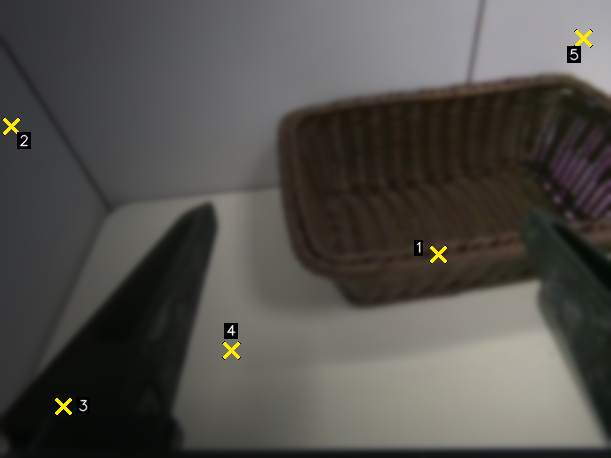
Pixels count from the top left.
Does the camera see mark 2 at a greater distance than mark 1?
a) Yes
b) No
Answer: a) Yes
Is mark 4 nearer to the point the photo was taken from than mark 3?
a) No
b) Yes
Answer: a) No
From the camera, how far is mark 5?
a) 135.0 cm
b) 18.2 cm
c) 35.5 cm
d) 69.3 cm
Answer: c) 35.5 cm
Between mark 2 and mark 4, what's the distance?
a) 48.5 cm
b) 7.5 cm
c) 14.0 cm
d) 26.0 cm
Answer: d) 26.0 cm
